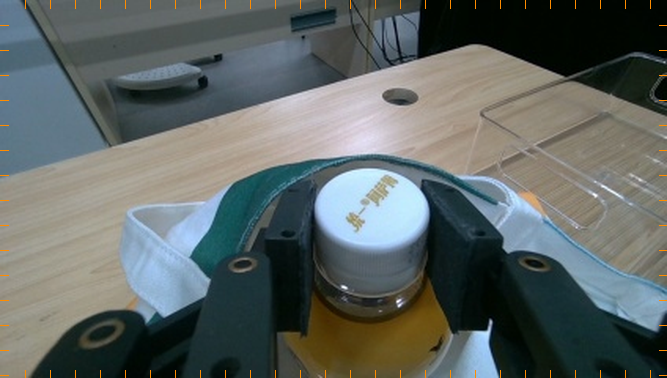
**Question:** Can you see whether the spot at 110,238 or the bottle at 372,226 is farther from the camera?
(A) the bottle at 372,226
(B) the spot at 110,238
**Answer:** B

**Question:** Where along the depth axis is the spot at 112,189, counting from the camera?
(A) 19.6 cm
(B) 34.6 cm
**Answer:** B

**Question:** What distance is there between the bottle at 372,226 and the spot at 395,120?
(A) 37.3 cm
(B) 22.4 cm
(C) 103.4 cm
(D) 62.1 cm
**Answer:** A

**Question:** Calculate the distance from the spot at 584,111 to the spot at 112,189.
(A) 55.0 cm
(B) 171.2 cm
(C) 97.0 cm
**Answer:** A

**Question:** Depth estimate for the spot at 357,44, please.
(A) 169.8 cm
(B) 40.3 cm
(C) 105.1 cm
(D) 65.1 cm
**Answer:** A

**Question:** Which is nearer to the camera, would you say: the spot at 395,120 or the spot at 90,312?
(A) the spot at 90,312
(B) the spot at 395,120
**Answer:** A

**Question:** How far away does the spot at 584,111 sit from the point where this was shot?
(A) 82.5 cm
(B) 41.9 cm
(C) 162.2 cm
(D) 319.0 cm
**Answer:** B

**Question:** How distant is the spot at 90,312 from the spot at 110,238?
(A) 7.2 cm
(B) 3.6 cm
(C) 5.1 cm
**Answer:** A

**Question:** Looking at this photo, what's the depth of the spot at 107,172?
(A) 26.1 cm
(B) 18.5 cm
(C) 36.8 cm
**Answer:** C

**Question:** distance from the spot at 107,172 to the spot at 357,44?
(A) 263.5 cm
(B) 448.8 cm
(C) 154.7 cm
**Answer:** C

